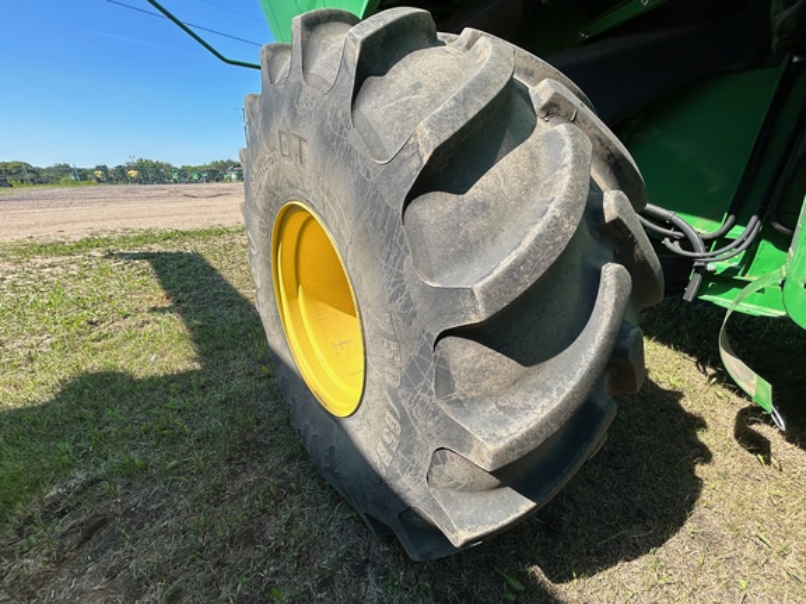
- How far from the camera would you say the large tractor tire is? Measure in metres. Leave out the unit.
= 1.49
